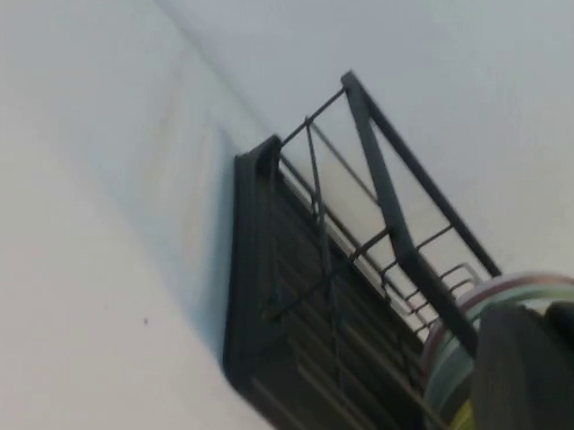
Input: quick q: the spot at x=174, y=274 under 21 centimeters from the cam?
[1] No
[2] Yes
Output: 1
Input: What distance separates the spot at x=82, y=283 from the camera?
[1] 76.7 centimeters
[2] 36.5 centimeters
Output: 2
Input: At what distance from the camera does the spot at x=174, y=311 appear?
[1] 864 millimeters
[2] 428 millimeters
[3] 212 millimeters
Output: 2
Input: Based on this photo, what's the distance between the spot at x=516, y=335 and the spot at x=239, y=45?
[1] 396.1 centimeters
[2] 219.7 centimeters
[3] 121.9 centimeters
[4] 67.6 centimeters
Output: 4
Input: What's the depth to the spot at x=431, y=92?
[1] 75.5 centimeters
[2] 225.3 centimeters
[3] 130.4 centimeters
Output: 1
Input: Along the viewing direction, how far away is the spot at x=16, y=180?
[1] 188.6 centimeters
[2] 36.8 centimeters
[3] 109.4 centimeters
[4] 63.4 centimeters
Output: 2
